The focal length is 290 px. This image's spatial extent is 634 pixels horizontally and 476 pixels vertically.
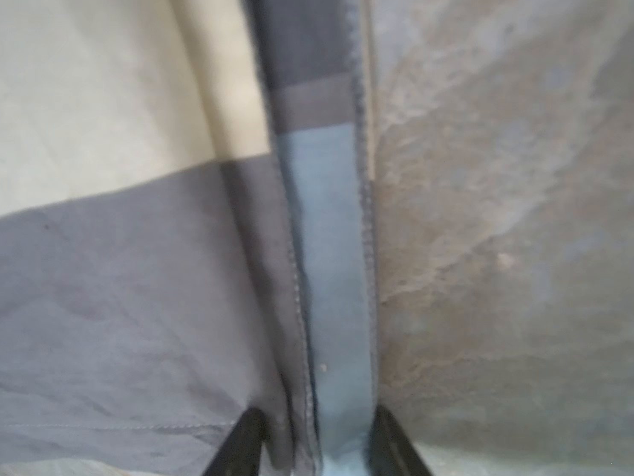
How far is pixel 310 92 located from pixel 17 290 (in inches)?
4.08

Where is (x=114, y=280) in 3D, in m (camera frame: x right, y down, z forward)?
(-0.056, 0.011, 0.080)

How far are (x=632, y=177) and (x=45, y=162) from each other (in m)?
0.126

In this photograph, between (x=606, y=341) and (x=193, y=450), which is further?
(x=193, y=450)

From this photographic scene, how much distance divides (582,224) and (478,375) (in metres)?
0.044

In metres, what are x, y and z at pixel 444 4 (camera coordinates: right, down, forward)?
(0.023, -0.040, 0.055)

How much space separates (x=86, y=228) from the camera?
0.242 ft

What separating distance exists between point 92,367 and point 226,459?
0.065 m

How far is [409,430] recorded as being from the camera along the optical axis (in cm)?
9.2

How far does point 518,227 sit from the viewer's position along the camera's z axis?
6.4 cm

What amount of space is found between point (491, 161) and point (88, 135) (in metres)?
0.087

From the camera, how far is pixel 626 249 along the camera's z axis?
60 mm

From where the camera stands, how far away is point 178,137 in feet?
0.200

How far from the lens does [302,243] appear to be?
7.2cm

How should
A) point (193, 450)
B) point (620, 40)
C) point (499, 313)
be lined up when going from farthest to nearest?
point (193, 450) > point (499, 313) > point (620, 40)

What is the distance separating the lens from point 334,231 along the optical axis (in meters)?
0.070

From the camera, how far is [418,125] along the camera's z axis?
0.062m

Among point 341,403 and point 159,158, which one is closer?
point 159,158

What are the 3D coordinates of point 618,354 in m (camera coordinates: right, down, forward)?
(0.072, 0.026, 0.067)

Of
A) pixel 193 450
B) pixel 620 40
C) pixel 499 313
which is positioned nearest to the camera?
pixel 620 40

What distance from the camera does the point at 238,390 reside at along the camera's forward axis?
0.093m

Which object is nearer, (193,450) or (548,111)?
(548,111)
